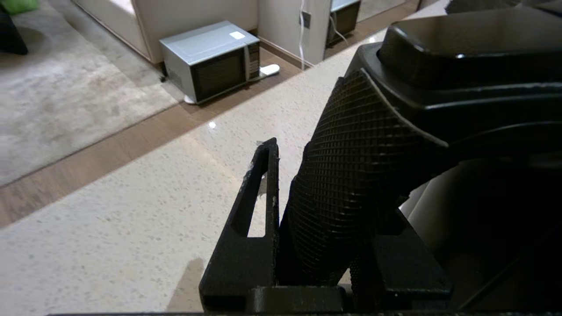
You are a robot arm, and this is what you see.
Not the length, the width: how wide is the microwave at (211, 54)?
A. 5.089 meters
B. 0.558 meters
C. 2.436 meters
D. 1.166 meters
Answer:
B
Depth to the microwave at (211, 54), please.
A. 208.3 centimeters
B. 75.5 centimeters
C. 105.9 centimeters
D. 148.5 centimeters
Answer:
D
